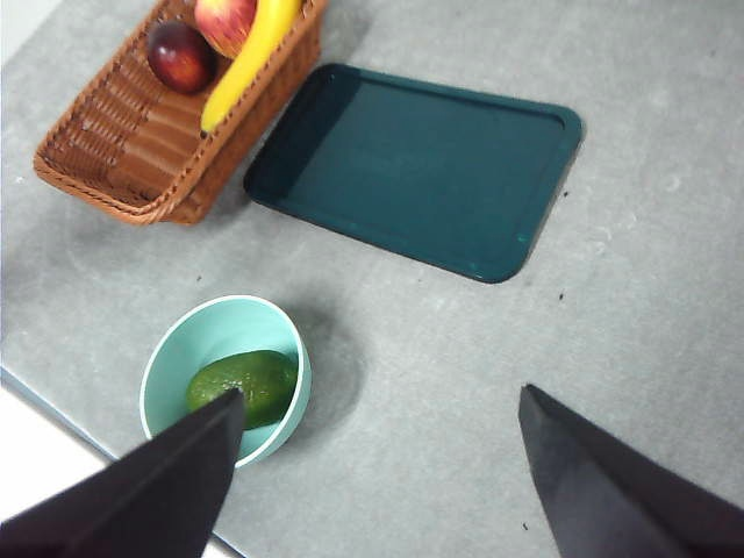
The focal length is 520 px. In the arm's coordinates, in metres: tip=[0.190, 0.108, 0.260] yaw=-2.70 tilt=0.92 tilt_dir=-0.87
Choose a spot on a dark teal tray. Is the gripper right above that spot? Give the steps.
Dark teal tray: at (419, 162)
Going straight down, the gripper lands at: (502, 506)
Offset right in the picture ≈ -0.040 m
Offset up in the picture ≈ 0.267 m
Picture right, in the arm's axes = (cos(yaw), sin(yaw)) = (cos(-2.70), sin(-2.70)) = (-0.904, -0.427)
Picture up, in the arm's axes = (-sin(yaw), cos(yaw)) = (0.427, -0.904)
Move = offset right × picture right + offset up × picture up = -0.040 × (-0.904, -0.427) + 0.267 × (0.427, -0.904) = (0.150, -0.224) m
Goal = tip + move = (0.190, 0.108) + (0.150, -0.224) = (0.340, -0.116) m
Length of the move = √(0.150² + (-0.224)²) = 0.270 m
Lined up (within 0.02 m)? 0.270 ≥ 0.02, so no
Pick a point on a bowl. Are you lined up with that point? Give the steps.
Bowl: at (199, 340)
Going straight down, the gripper lands at: (502, 506)
Offset right in the picture ≈ -0.206 m
Offset up in the picture ≈ 0.114 m
Picture right, in the arm's axes = (cos(yaw), sin(yaw)) = (cos(-2.70), sin(-2.70)) = (-0.904, -0.427)
Picture up, in the arm's axes = (-sin(yaw), cos(yaw)) = (0.427, -0.904)
Move = offset right × picture right + offset up × picture up = -0.206 × (-0.904, -0.427) + 0.114 × (0.427, -0.904) = (0.235, -0.015) m
Goal = tip + move = (0.190, 0.108) + (0.235, -0.015) = (0.425, 0.093) m
Length of the move = √(0.235² + (-0.015)²) = 0.235 m
Lined up (within 0.02 m)? 0.235 ≥ 0.02, so no
